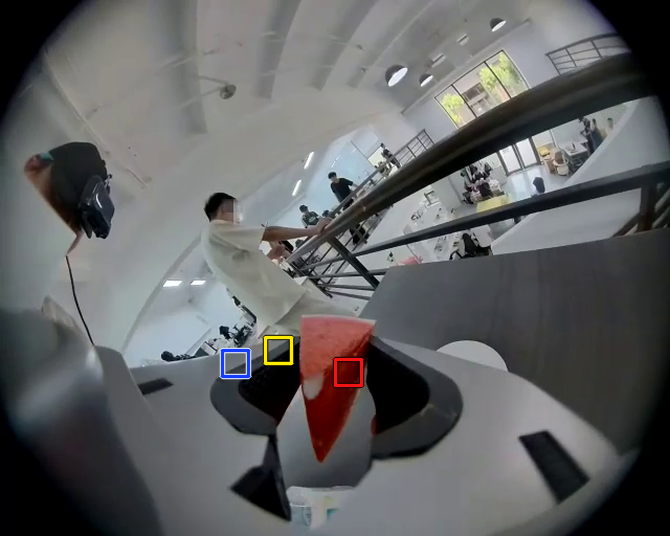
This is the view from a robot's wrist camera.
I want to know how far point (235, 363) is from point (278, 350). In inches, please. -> about 0.8 inches
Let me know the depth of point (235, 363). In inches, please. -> about 2.0 inches
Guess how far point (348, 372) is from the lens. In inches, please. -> about 2.8 inches
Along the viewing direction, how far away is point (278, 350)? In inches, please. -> about 2.6 inches
